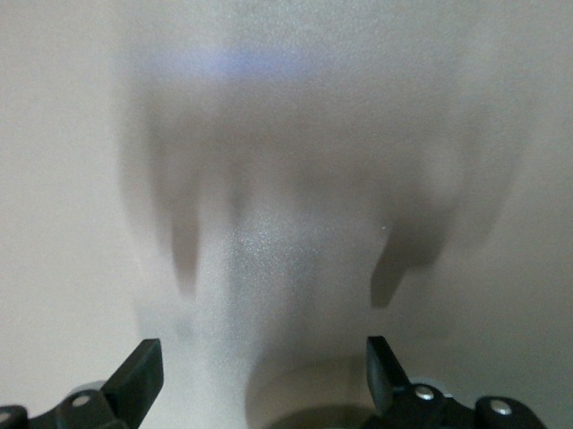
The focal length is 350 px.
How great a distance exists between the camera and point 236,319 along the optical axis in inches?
6.76

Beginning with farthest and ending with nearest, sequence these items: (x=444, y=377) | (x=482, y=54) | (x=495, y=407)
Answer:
(x=444, y=377), (x=482, y=54), (x=495, y=407)

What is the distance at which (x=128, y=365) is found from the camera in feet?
0.405

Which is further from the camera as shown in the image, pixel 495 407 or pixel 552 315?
pixel 552 315

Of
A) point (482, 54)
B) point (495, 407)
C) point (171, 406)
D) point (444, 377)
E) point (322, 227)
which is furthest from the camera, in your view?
point (171, 406)

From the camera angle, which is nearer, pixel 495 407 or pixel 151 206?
pixel 495 407

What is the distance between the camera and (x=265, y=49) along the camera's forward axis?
12.1cm

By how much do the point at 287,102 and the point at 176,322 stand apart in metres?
0.121

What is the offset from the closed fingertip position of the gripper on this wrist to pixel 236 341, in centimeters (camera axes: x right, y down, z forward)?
(-1.6, 0.5, 1.4)

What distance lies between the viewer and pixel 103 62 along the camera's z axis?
0.413 ft

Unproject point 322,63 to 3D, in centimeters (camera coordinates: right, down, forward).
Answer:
(1.2, -5.4, 12.2)

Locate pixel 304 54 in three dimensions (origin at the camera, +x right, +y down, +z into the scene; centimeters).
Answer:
(0.6, -5.6, 12.1)

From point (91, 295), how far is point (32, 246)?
1.39 inches

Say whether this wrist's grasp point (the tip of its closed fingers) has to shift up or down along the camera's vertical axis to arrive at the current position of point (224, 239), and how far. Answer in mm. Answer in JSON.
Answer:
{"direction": "up", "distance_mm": 49}

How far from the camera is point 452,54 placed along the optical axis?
4.63 inches

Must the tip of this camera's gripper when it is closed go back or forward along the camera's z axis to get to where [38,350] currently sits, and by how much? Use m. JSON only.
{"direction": "forward", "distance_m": 0.026}

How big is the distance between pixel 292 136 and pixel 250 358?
119mm

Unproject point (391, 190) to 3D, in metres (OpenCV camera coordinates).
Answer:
(0.041, -0.010, 0.139)

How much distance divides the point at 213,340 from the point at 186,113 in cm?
11.4

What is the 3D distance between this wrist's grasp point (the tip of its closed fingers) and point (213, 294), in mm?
34

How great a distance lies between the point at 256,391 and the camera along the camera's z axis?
191mm

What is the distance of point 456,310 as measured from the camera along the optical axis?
0.527ft

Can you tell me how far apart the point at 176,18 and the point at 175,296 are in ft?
0.393

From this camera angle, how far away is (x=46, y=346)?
18.8 cm

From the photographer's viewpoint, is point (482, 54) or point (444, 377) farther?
point (444, 377)

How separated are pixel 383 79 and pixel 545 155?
0.068 m

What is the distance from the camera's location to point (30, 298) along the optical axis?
6.89 inches
